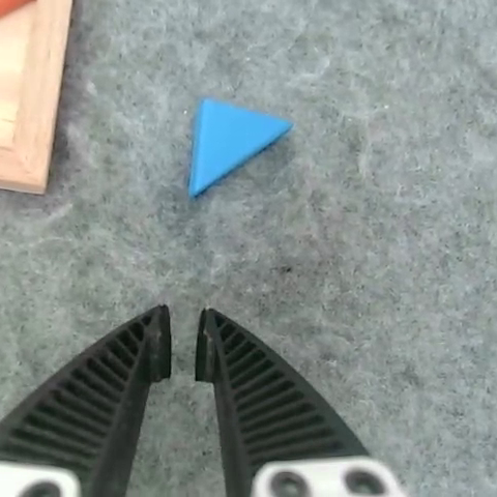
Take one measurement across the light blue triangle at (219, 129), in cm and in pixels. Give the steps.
Real size ~ 2.6 cm
Endpoints: (200, 102), (242, 162)
Apparent size = sqrt((242 - 200)**2 + (162 - 102)**2) = 73 px
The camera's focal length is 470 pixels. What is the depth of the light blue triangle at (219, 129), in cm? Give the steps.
Distance from the camera = focal length * real size / apparent size = 470 * 2.6 / 73 = 16.7 cm
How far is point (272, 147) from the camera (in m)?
0.178
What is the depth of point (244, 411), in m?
0.094
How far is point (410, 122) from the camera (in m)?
0.201
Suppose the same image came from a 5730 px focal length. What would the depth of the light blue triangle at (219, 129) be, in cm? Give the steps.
Distance from the camera = focal length * real size / apparent size = 5730 * 2.6 / 73 = 204.1 cm
